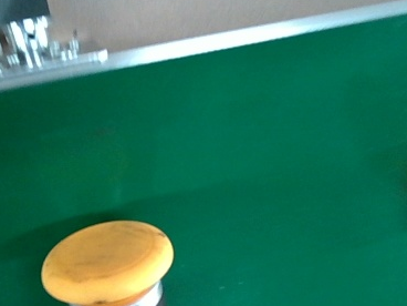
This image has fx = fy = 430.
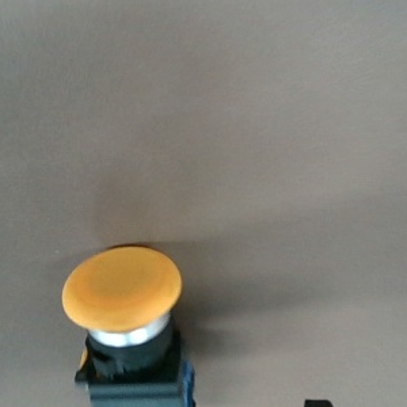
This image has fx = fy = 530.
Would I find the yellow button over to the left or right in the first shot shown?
left
